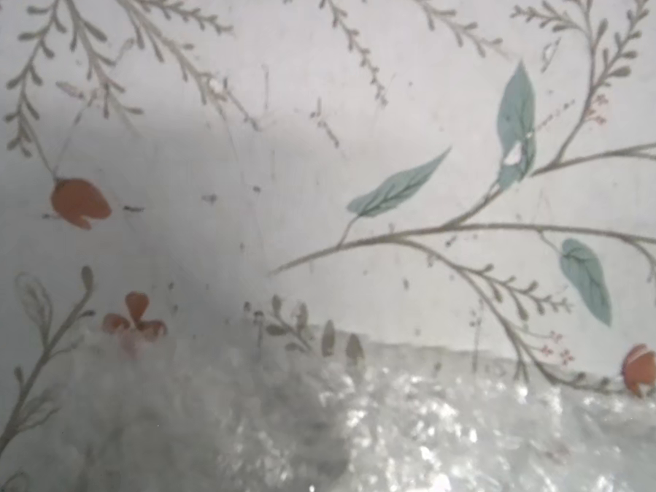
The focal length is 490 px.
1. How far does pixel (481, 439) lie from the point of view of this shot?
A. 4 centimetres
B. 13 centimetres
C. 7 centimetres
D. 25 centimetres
B.
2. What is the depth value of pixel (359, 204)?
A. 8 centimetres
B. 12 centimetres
B.
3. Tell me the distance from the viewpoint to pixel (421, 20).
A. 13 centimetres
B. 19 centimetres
A.
